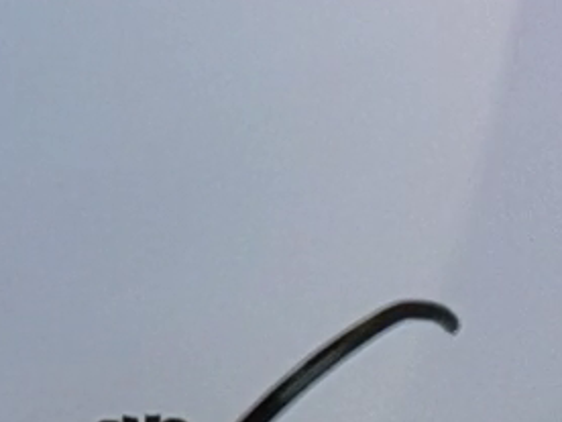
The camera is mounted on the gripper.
(1) the depth at the surface at (x=184, y=390), in cm?
Solution: approximately 69.5 cm
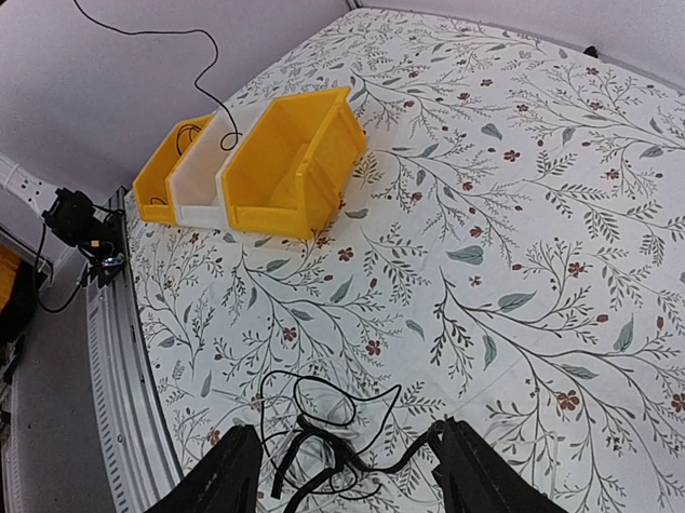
(2) the depth at the surface at (x=460, y=99), in cm?
Solution: approximately 42.0 cm
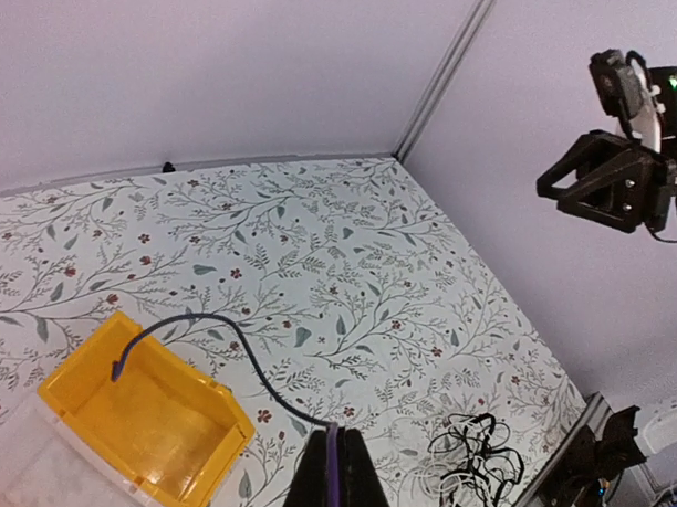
(3) the depth at the surface at (x=59, y=238), in cm?
Solution: approximately 42.3 cm
